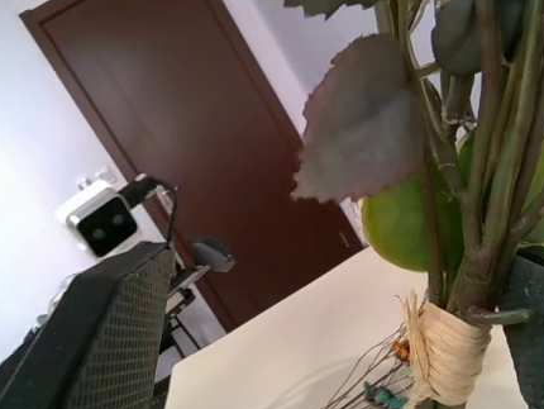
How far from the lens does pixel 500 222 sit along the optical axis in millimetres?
88

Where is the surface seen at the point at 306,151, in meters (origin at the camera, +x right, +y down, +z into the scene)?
(0.006, -0.010, 0.090)

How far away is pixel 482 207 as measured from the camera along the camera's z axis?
0.297 feet

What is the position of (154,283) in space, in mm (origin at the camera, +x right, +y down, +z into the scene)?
(-21, 14, 91)

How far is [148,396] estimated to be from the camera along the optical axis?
0.084 m

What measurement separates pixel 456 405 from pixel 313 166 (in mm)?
66

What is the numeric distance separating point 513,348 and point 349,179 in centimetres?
4.3

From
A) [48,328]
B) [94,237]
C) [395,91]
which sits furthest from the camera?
[94,237]

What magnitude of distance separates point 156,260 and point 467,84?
0.064 meters

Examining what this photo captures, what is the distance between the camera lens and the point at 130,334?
3.05 inches

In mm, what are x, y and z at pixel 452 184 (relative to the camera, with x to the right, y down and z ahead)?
(33, -4, 90)

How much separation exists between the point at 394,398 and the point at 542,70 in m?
0.401

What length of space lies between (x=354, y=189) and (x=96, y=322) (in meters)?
0.049

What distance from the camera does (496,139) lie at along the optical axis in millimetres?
85

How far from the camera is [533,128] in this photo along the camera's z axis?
83mm

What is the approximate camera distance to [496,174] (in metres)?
0.086

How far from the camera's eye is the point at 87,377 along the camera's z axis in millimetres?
63

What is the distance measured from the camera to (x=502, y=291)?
0.305 feet

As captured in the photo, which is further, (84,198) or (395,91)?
(84,198)

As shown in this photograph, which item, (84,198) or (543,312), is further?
(84,198)

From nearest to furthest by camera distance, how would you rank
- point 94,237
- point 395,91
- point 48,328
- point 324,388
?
point 48,328 < point 395,91 < point 94,237 < point 324,388

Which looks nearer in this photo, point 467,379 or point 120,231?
point 467,379

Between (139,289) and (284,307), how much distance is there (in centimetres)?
70.1
